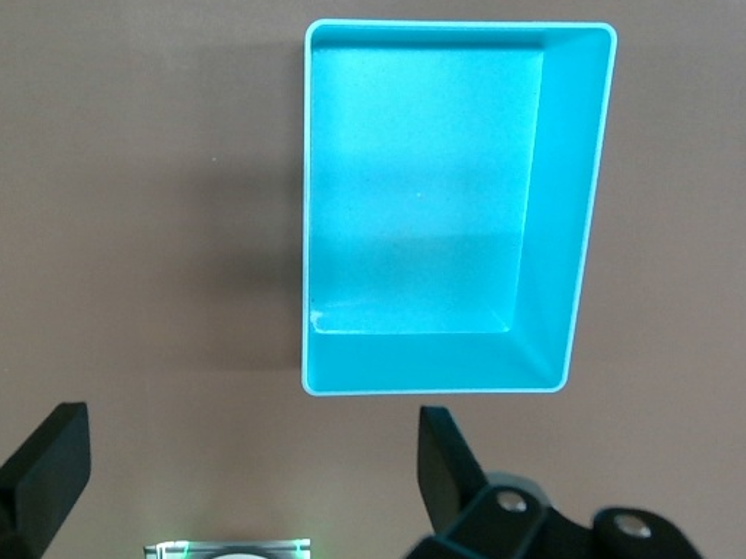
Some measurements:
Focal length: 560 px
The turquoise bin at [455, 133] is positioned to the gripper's right.
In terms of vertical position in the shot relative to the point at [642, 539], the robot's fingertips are further up.
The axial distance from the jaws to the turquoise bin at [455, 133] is 0.39 meters.
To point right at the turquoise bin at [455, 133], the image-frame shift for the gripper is up.
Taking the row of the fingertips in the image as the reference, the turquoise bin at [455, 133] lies above it.
